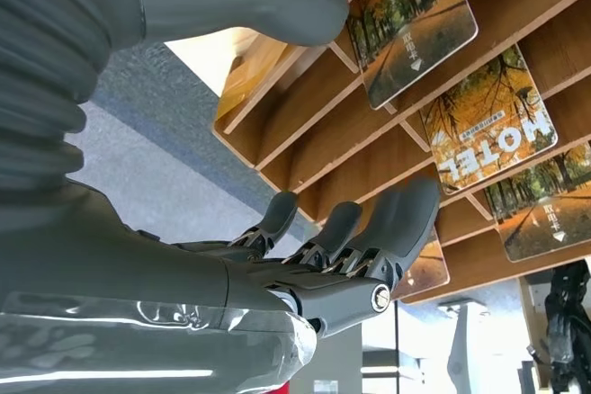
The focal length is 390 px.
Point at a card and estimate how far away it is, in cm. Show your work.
Pixel: (488, 124)
Opposite edges: (431, 146), (538, 94)
Size in pixels = √((538 - 431)² + (146 - 94)²) = 119 px
Actual size ≈ 4.6 cm
Depth = focal length × actual size / size in pixels = 390 × 4.6 / 119 = 15.1 cm
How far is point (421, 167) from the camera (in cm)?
17.6
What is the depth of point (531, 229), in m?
0.161
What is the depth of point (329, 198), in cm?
22.1
